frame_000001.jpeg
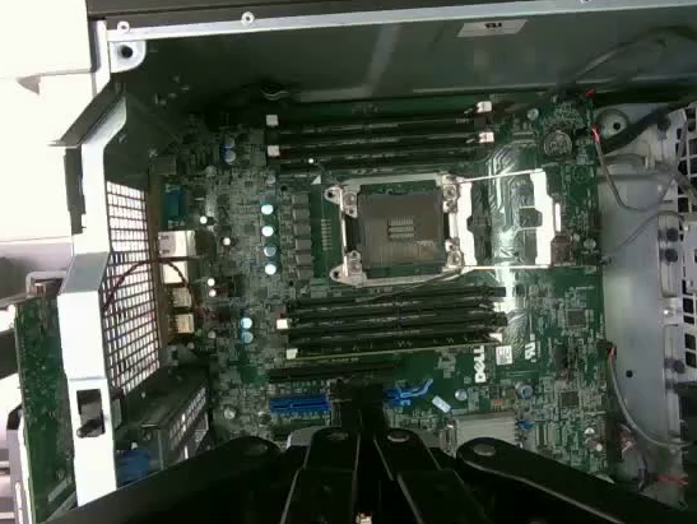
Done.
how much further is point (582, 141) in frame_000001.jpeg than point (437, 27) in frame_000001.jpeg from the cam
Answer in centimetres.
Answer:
12.2
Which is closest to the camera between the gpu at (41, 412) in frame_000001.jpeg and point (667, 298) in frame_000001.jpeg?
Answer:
gpu at (41, 412) in frame_000001.jpeg
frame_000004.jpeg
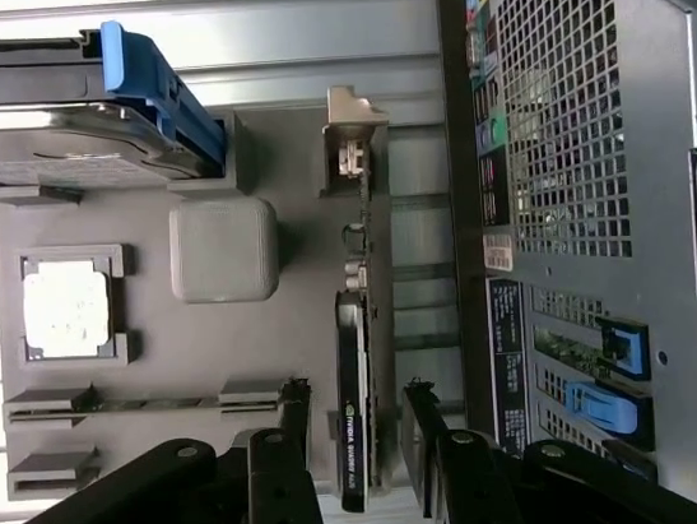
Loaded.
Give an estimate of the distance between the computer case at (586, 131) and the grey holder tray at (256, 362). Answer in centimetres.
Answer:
19.7
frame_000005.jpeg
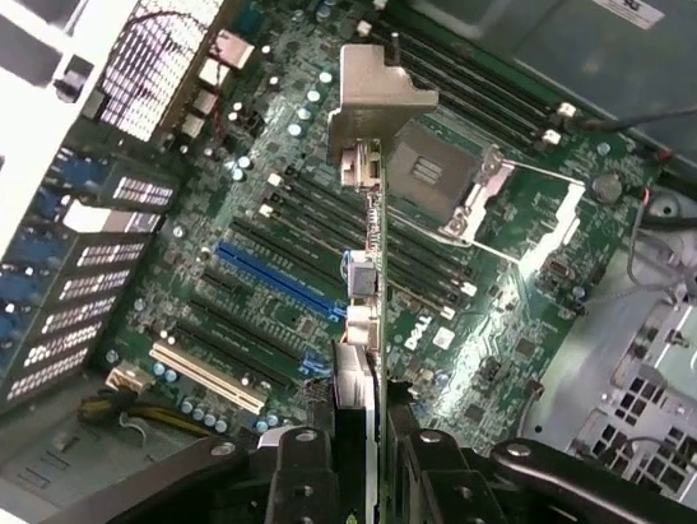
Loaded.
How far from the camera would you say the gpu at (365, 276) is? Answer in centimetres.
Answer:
14.9
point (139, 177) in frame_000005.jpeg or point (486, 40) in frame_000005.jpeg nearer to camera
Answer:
point (139, 177) in frame_000005.jpeg
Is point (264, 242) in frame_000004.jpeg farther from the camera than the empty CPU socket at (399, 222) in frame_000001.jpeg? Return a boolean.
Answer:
false
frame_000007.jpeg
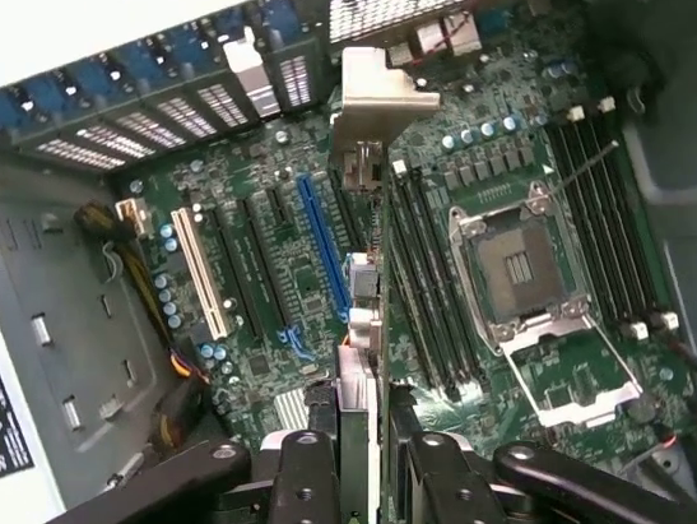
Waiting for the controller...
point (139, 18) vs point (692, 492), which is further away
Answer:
point (692, 492)
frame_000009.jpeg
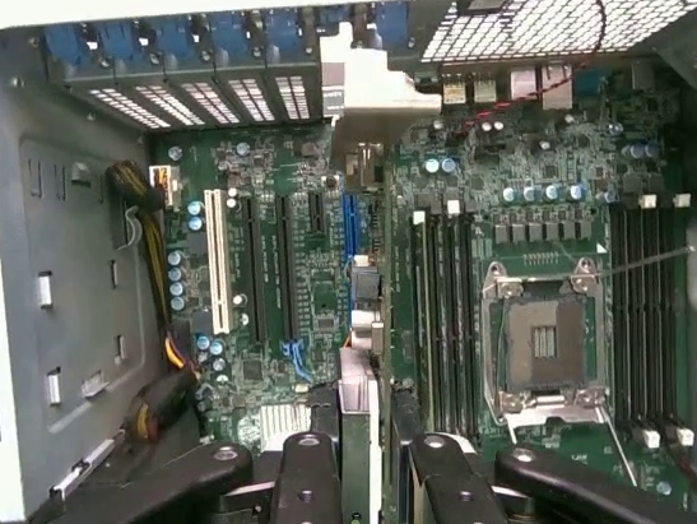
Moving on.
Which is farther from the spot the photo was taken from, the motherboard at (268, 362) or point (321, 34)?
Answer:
motherboard at (268, 362)
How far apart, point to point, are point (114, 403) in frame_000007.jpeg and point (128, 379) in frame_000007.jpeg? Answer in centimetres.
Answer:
2.4
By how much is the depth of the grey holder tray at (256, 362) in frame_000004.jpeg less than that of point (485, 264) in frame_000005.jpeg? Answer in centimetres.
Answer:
7.3
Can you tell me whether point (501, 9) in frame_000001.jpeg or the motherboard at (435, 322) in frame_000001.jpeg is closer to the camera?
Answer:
point (501, 9) in frame_000001.jpeg
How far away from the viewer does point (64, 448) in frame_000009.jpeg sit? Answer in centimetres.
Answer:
19.4
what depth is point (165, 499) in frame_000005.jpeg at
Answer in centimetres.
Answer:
8.4
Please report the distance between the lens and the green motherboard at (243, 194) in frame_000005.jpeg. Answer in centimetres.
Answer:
34.2
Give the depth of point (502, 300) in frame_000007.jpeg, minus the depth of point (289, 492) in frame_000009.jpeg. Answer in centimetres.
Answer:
24.4
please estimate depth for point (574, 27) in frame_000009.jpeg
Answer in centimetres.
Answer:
22.6
